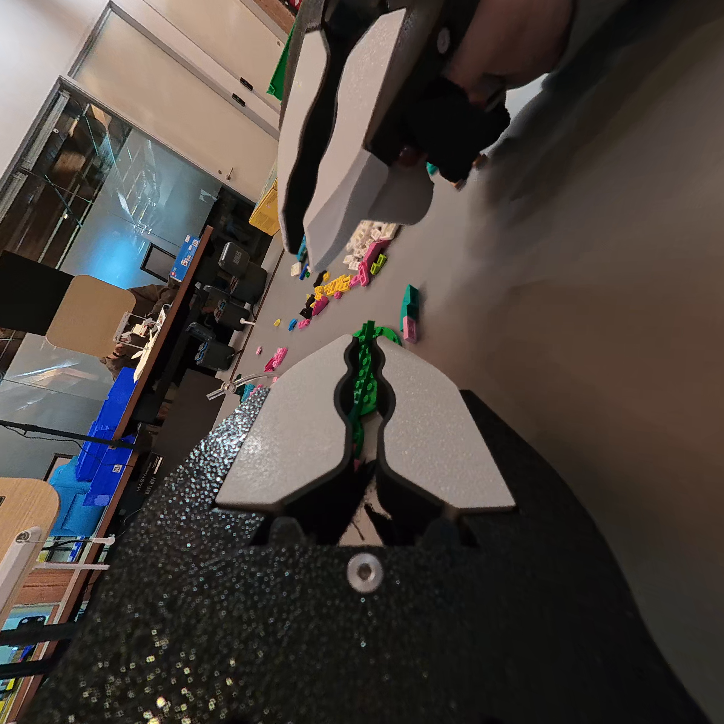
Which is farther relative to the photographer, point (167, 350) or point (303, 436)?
point (167, 350)

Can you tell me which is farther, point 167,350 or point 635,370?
point 167,350

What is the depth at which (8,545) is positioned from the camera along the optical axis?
37.3 centimetres

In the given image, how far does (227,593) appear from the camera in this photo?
0.154 feet

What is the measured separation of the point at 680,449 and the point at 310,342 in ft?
0.886

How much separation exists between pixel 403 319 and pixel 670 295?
0.116m

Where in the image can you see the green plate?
(367, 376)

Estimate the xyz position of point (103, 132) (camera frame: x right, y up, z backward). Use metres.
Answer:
(-2.616, 2.326, -3.074)

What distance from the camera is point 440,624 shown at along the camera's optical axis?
0.044m

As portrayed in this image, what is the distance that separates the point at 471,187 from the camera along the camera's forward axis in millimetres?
192

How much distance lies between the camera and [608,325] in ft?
0.344

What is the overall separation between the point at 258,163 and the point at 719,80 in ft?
15.316

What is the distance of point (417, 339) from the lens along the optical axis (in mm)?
182

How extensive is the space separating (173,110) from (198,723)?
478.9 cm

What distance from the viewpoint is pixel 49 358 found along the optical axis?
2.958m

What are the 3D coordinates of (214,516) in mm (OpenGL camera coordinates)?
(-30, -31, -61)

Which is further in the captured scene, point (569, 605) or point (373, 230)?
point (373, 230)

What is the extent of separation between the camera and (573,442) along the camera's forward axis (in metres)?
0.101
